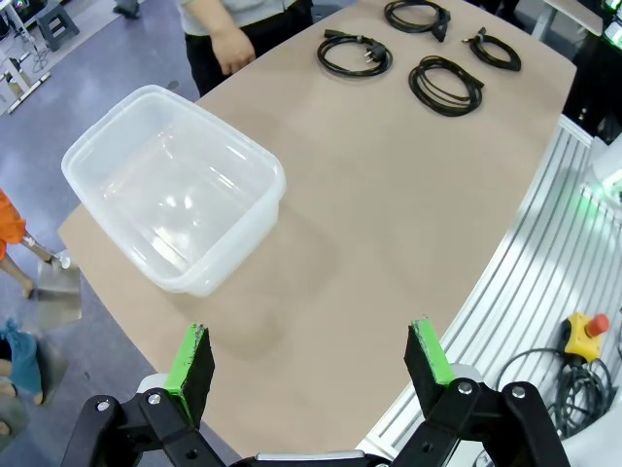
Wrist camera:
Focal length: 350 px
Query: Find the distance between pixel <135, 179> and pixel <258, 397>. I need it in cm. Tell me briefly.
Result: Straight-line distance, pixel <135, 179> to pixel <258, 397>: 40.7 centimetres.
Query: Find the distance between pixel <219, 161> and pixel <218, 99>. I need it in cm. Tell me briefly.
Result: Straight-line distance, pixel <219, 161> to pixel <218, 99>: 19.6 centimetres.
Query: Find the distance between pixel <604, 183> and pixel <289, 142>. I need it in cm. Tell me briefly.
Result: Straight-line distance, pixel <604, 183> to pixel <289, 142>: 81.1 centimetres.
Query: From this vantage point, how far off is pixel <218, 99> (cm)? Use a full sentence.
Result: Seen from the camera, pixel <218, 99> lies at a depth of 63.7 centimetres.
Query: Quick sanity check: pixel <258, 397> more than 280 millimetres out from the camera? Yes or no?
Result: Yes
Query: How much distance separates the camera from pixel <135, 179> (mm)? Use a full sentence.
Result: Measured from the camera, pixel <135, 179> is 550 millimetres away.
